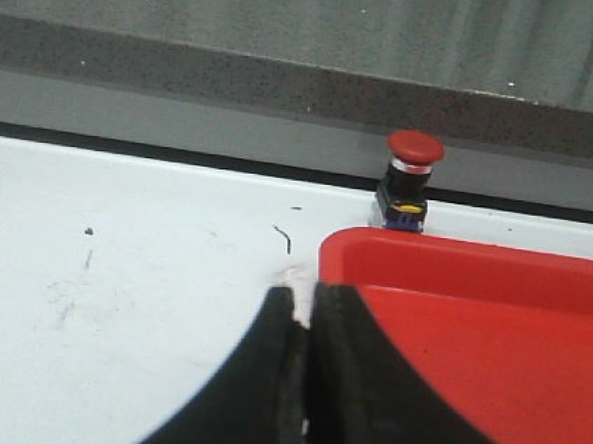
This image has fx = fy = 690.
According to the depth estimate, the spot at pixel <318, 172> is 21.8 inches from the camera.
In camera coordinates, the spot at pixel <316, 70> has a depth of 19.7 inches.
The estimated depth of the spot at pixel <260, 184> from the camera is 21.0 inches.
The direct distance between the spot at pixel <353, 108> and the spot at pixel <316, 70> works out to 1.6 inches.
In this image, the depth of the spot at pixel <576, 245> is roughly 20.8 inches.
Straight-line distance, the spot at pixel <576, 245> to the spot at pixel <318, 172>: 8.2 inches.
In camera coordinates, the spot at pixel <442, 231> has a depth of 20.2 inches.
